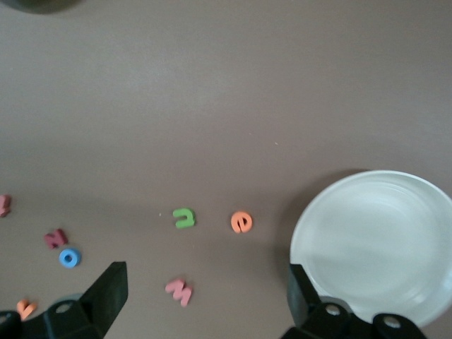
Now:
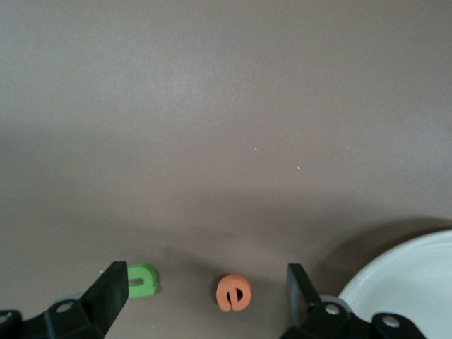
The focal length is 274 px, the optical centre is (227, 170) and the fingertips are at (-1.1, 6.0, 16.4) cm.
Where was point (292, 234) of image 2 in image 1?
[275, 182]
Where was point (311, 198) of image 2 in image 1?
[285, 161]
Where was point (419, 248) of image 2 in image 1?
[345, 185]
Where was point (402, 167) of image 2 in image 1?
[338, 139]
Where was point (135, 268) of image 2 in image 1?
[181, 209]
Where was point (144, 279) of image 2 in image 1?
[187, 215]
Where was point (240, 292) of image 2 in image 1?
[245, 219]
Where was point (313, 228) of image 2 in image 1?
[288, 178]
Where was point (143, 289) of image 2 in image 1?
[187, 222]
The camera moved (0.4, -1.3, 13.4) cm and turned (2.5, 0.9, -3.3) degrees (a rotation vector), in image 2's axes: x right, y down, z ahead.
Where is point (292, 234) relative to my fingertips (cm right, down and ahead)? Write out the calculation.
Same point in image 1: (275, 182)
Lens distortion: small
Corrected for the turn = (275, 182) rotated by (-2.5, -0.9, 3.3) degrees = (270, 197)
Parallax in y = 197 - 234 = -37 px
Pixels from centre = 197 - 170 = 27 px
Depth = (focal length · move down - pixels from centre · move ahead) / parallax = (274 · (-1.3) - 27 · 13.4) / (-37) = (-356.2 - 361.8) / (-37) = -718 / (-37) = 19.4 cm
Right of the camera = (x - centre x) · depth / focal length = (292 - 227) · 19.4 / 274 = 4.6 cm
Down from the camera = (y - centre y) · depth / focal length = (234 - 170) · 19.4 / 274 = 4.5 cm
From the fingertips = (right, down, depth) - fingertips = (4.6, 4.5, 19.4) - (-1.1, 6.0, 16.4) = (5.7, -1.5, 3.0) cm
Between the fingers? no
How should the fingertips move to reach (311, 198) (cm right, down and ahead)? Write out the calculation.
Same point in image 1: (285, 161)
Lens distortion: small
Corrected for the turn = (285, 161) rotated by (-2.5, -0.9, 3.3) degrees = (281, 176)
Parallax in x = 281 - 311 = -30 px
Pixels from centre = 281 - 227 = 54 px
Depth = (focal length · move right - pixels from centre · move ahead) / parallax = (274 · 0.4 - 54 · 13.4) / (-30) = (109.6 - 723.6) / (-30) = -614 / (-30) = 20.5 cm
Right of the camera = (x - centre x) · depth / focal length = (311 - 227) · 20.5 / 274 = 6.3 cm
Down from the camera = (y - centre y) · depth / focal length = (198 - 170) · 20.5 / 274 = 2.1 cm
From the fingertips = (right, down, depth) - fingertips = (6.3, 2.1, 20.5) - (-1.1, 6.0, 16.4) = (7.4, -3.9, 4.1) cm
Between the fingers? no
